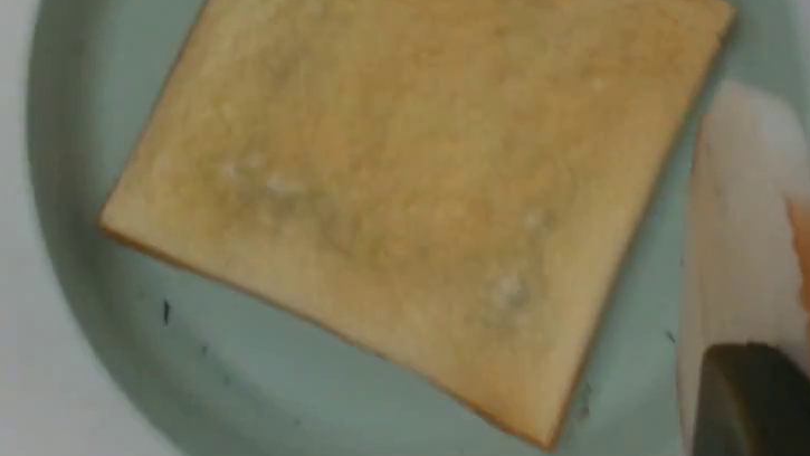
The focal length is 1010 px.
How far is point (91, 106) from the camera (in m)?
0.234
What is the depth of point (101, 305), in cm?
22.5
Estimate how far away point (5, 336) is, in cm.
23.3
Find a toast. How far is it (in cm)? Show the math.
Position in the image: (446, 59)
Edges: (205, 2), (644, 209)
Size in pixels = √((644 − 205)² + (209 − 2)²) = 485 px
Actual size ≈ 11.3 cm
Distance from the camera = focal length × actual size / size in pixels = 1010 × 11.3 / 485 = 23.5 cm
